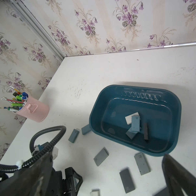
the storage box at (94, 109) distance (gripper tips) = 28 centimetres
